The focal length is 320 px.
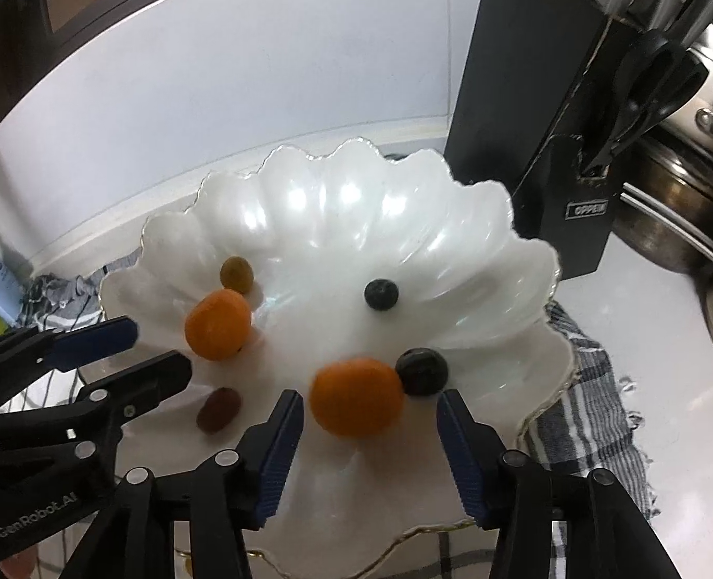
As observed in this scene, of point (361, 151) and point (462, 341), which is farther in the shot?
point (361, 151)

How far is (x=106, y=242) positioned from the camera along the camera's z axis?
292mm

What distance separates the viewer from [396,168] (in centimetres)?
23.1

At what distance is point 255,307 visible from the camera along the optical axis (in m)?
0.226

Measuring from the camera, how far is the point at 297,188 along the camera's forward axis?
252 mm

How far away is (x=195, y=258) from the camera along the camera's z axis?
235 millimetres

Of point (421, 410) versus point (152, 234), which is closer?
point (421, 410)

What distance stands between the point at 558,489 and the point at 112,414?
0.138m

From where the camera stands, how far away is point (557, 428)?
149 mm

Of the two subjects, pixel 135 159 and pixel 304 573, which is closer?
pixel 304 573

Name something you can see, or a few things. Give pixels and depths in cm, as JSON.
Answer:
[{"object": "dark berry", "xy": [421, 371], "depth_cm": 15.7}, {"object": "orange", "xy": [217, 324], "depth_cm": 17.6}, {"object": "red grape", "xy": [218, 409], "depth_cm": 16.7}, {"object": "white scalloped bowl", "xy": [365, 211], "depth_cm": 24.5}, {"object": "black knife block", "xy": [543, 107], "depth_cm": 12.9}]

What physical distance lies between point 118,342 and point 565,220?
0.908 ft

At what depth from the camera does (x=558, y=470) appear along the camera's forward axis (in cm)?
13.3

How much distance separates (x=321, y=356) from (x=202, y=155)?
0.775 ft

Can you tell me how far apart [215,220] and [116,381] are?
0.179 m

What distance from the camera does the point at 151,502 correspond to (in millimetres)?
53

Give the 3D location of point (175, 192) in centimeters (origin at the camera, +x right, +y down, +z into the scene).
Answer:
(-18.9, -10.3, 28.7)

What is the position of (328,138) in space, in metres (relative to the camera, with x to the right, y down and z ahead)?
(-0.029, -0.151, 0.295)
